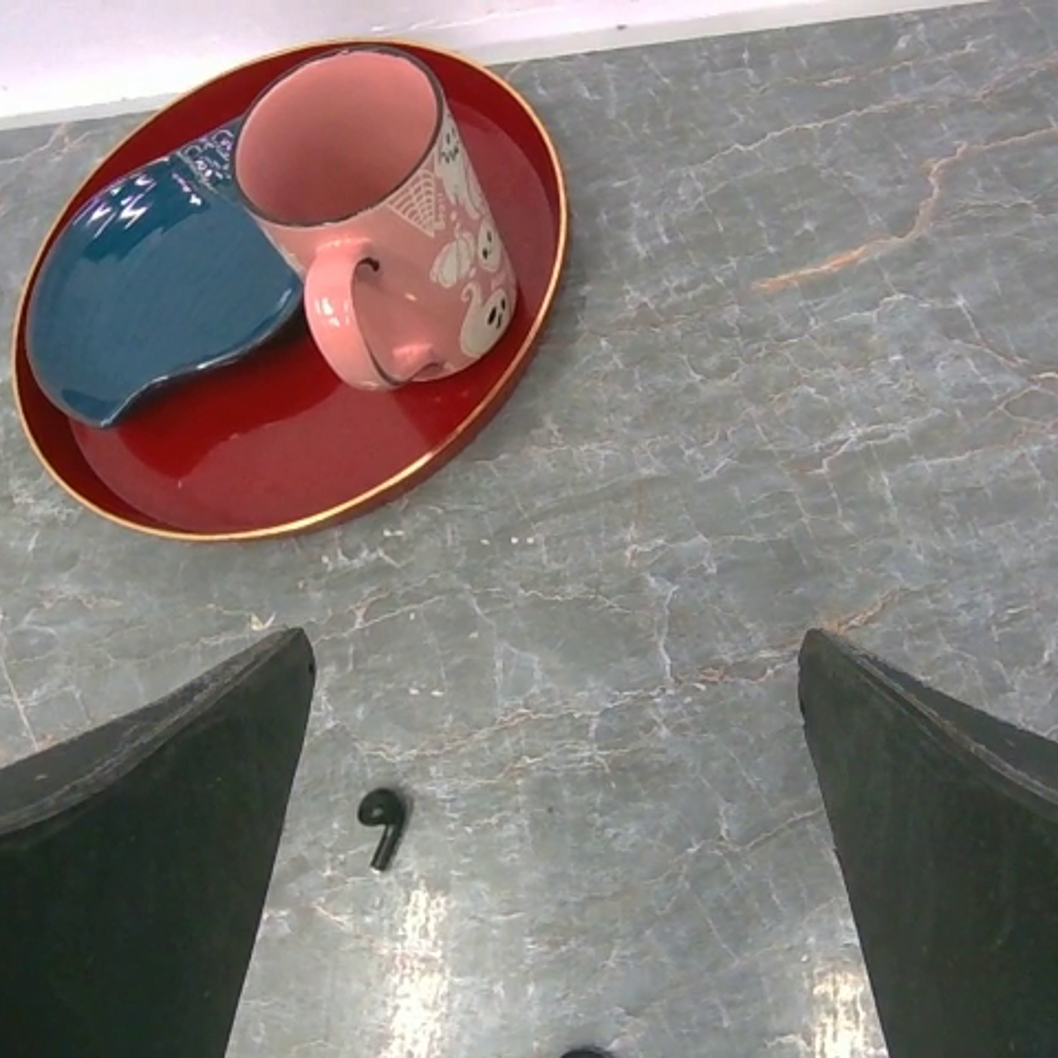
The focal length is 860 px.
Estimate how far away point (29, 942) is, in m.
0.07
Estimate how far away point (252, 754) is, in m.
0.12
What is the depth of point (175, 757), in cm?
9.7
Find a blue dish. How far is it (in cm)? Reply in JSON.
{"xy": [142, 298], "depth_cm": 45.0}
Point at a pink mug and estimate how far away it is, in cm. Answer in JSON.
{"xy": [371, 210], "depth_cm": 30.3}
